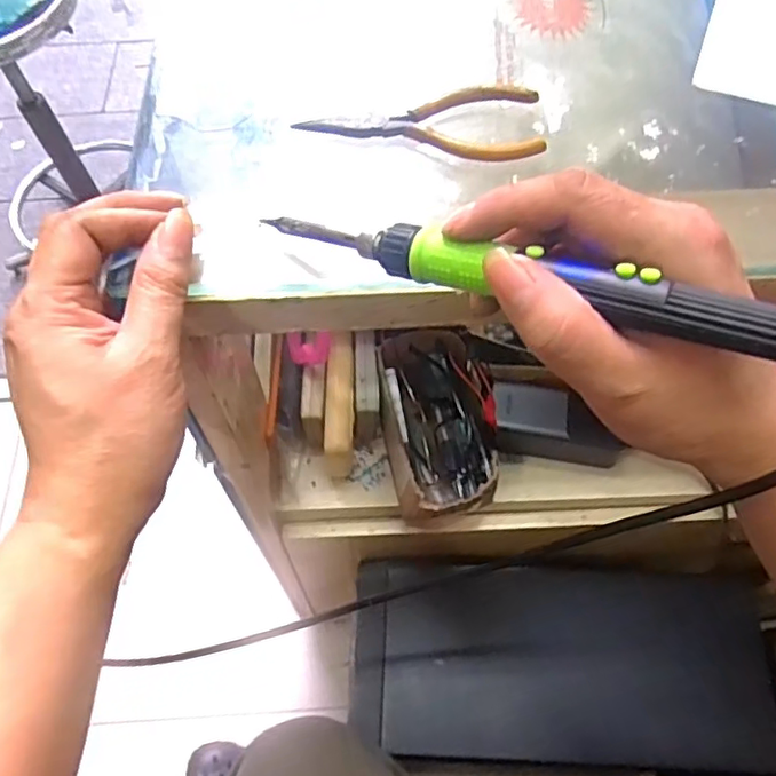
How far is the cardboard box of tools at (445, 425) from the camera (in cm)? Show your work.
Edges: (431, 330), (446, 516)
Real size parallel to the image plane ≈ 17.2 cm
Size in pixels = √((446 - 431)² + (516 - 330)²) = 187 px
Focal length ≈ 670 px
Distance = focal length × real size / size in pixels = 670 × 17.2 / 187 = 61.6 cm
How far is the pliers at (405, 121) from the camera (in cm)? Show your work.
Edges: (291, 126), (545, 150)
Real size parallel to the image plane ≈ 13.4 cm
Size in pixels = √((545 - 291)² + (150 - 126)²) = 255 px
Distance = focal length × real size / size in pixels = 670 × 13.4 / 255 = 35.2 cm
